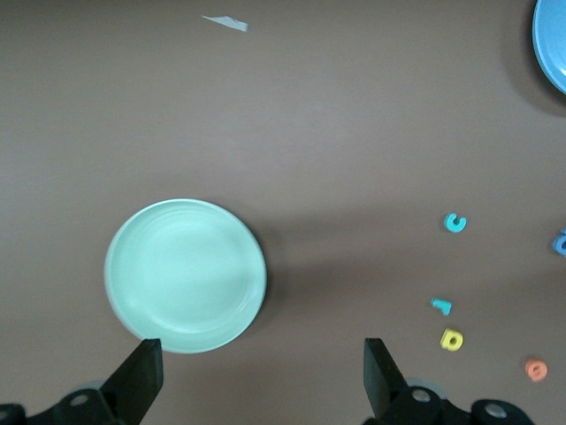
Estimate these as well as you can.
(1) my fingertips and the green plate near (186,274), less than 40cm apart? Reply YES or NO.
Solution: YES
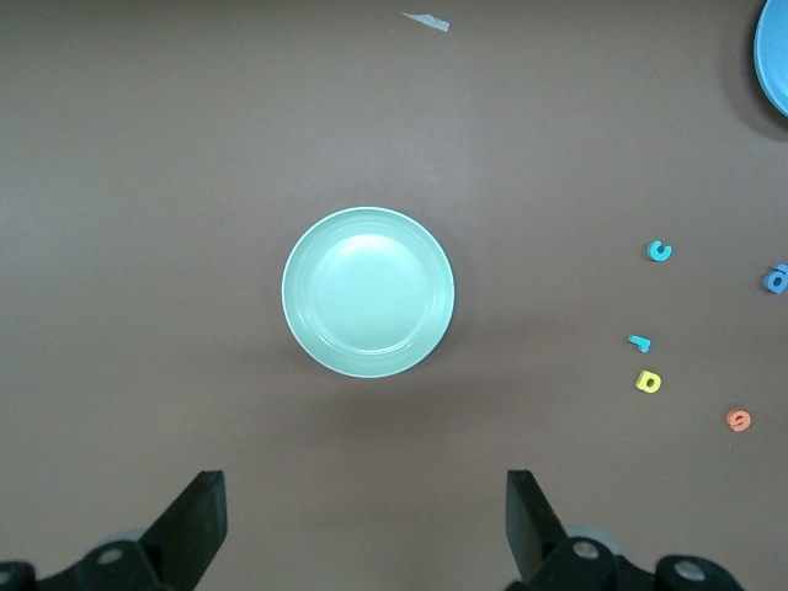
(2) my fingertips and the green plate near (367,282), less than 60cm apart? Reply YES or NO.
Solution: YES
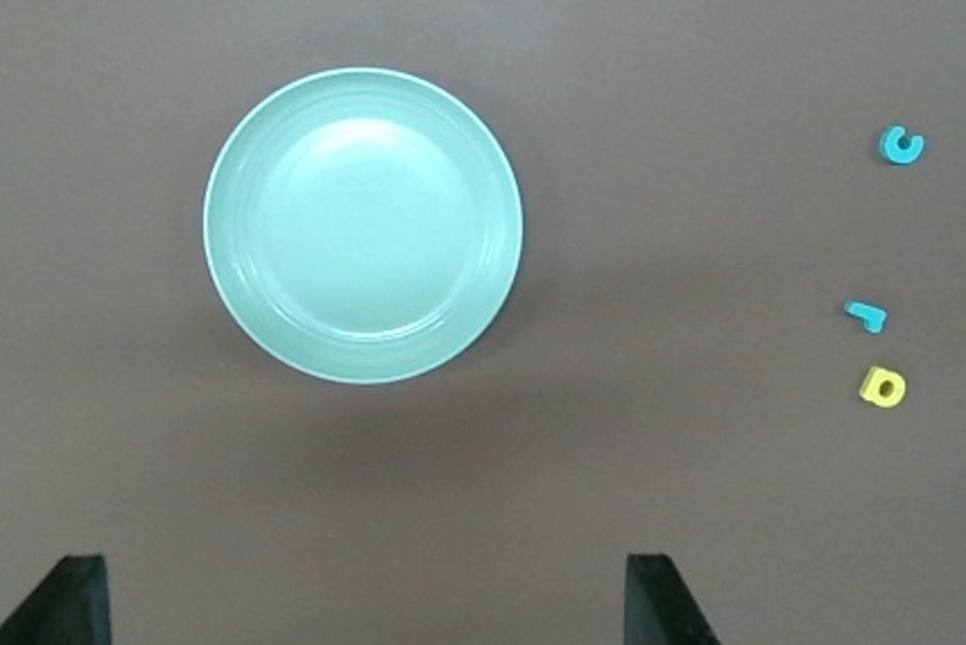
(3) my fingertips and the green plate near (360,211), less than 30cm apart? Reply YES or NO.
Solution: NO
